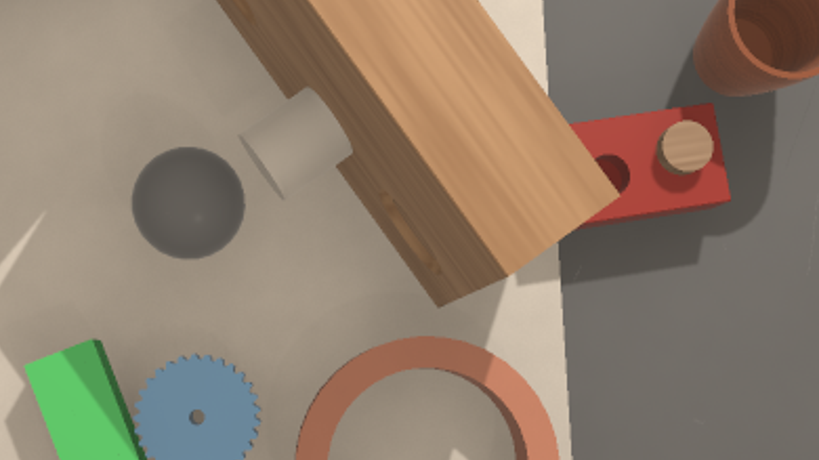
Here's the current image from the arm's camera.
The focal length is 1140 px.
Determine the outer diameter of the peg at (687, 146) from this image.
2.0 cm

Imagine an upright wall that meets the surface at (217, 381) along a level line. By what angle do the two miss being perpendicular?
0°

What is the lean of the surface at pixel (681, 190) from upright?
90°

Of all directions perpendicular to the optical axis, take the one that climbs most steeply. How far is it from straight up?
80°

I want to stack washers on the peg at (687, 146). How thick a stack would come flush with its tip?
0.8 cm

